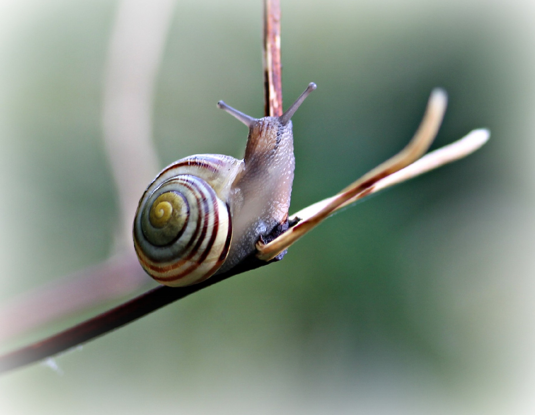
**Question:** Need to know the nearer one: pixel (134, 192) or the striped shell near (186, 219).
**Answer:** striped shell near (186, 219)

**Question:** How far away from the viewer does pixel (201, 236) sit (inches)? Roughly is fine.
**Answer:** 4

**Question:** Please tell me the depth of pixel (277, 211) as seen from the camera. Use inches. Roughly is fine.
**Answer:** 4

